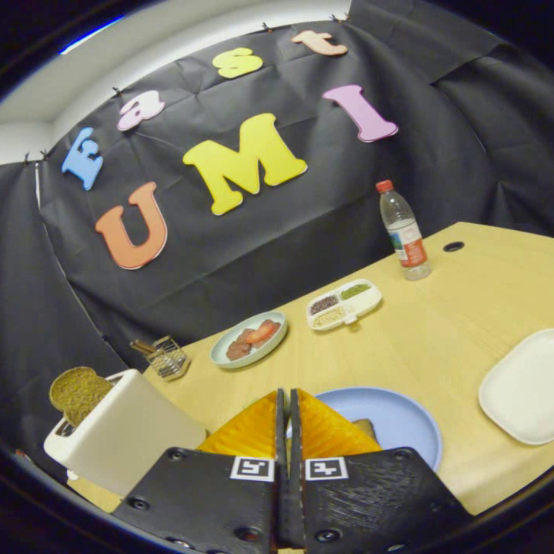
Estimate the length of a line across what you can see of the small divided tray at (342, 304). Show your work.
Physical span ≈ 16.9 cm
Edges: (307, 322), (378, 290)
Apparent span = sqrt((378 - 307)^2 + (322 - 290)^2) = 78 px
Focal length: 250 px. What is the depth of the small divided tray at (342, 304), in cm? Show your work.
Depth = focal length * physical span / apparent span = 250 * 16.9 / 78 = 54.2 cm
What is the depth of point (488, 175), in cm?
66.5
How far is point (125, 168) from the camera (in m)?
0.689
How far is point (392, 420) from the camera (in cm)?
19.2
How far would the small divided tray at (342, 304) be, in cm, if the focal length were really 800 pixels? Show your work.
Depth = focal length * physical span / apparent span = 800 * 16.9 / 78 = 173.3 cm
